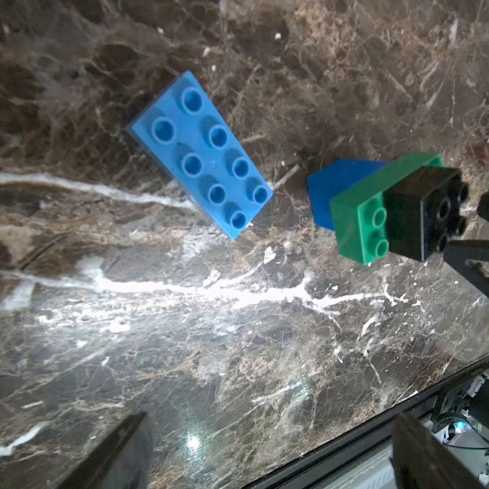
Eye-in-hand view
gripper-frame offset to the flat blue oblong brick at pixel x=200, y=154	left by 30 mm, then up by 69 mm, then forward by 72 mm
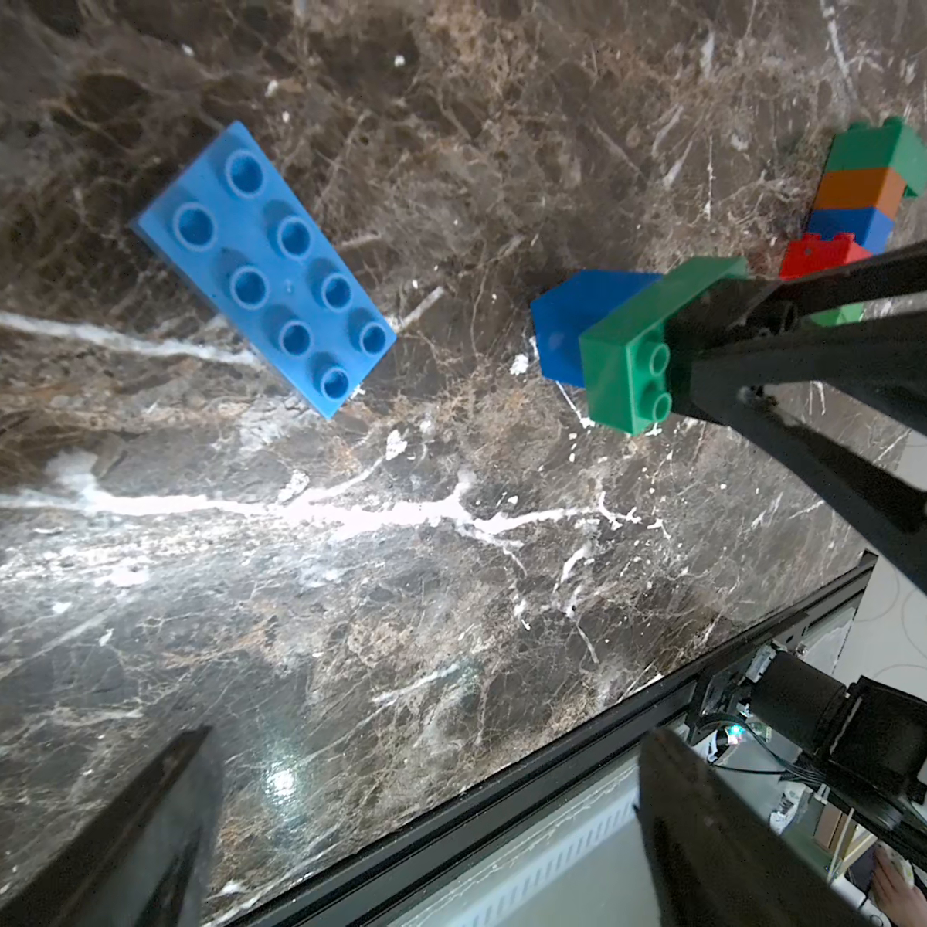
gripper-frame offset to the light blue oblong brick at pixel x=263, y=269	left by 40 mm, then up by 70 mm, then forward by 72 mm
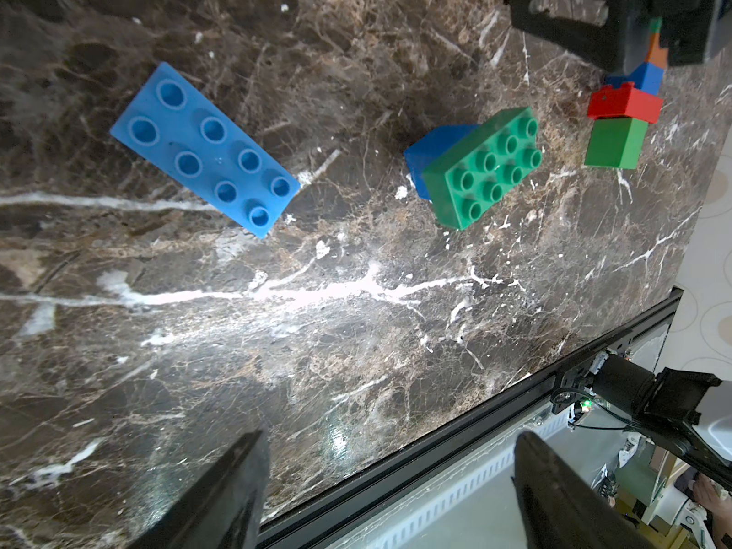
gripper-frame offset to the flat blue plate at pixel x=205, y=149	left by 74 mm, then up by 74 mm, then forward by 71 mm
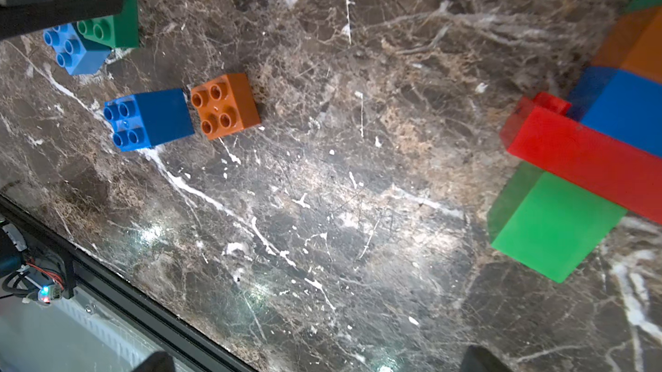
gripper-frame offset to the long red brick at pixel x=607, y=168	right by 107 mm, then up by 42 mm, then forward by 46 mm
